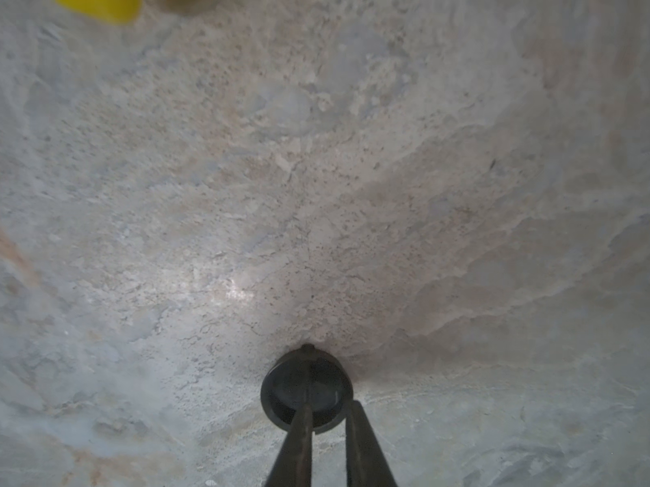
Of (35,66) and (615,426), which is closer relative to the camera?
(35,66)

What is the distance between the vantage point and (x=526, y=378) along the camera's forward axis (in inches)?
4.64

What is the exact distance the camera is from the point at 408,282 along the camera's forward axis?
0.106 metres

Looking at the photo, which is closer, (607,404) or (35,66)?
(35,66)

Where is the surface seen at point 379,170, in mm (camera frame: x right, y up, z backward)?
(19, 23, -96)

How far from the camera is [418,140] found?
3.69 inches

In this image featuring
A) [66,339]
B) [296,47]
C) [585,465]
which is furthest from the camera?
[585,465]

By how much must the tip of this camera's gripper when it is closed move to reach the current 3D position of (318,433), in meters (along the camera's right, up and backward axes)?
(-0.005, -0.022, -0.023)

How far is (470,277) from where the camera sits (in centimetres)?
10.6

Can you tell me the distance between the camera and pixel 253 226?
9.9 cm

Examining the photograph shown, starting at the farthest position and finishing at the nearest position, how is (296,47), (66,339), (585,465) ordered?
1. (585,465)
2. (66,339)
3. (296,47)

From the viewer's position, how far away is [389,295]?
107 mm

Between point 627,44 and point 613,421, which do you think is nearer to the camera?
point 627,44

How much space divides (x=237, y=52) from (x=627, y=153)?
0.137 m

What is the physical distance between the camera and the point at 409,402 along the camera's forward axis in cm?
11.9

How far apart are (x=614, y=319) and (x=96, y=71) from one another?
210mm

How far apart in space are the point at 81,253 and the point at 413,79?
12.8 centimetres

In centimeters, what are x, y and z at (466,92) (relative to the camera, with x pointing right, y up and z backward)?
(4.6, 4.6, -9.1)

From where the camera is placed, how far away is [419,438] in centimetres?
12.5

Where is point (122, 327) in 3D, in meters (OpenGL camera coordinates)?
(-0.080, -0.031, -0.108)

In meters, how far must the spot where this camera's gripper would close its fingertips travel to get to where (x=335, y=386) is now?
0.019

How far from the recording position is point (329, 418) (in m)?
0.113

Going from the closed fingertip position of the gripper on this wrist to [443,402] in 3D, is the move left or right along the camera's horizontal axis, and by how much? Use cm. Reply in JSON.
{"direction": "right", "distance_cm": 5.2}

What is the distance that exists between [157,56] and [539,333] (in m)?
0.169

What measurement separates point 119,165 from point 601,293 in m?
0.188

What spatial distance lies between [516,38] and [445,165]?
40 millimetres

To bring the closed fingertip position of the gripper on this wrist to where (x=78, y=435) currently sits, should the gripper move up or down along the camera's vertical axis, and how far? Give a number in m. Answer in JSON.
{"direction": "down", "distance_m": 0.024}
